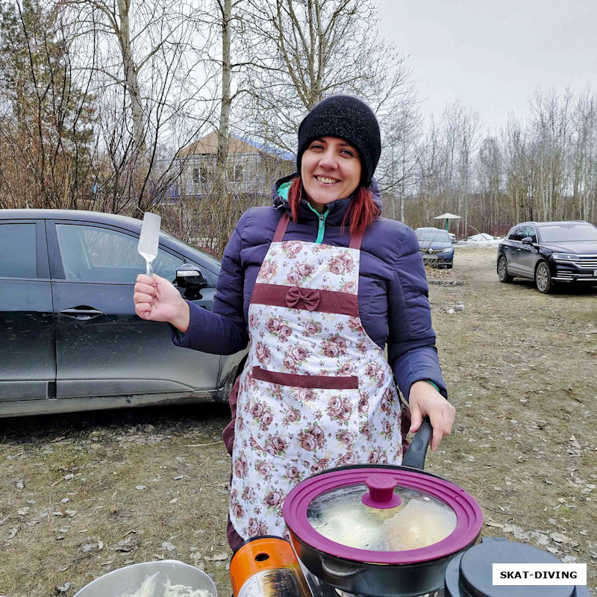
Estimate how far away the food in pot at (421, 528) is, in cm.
92.0
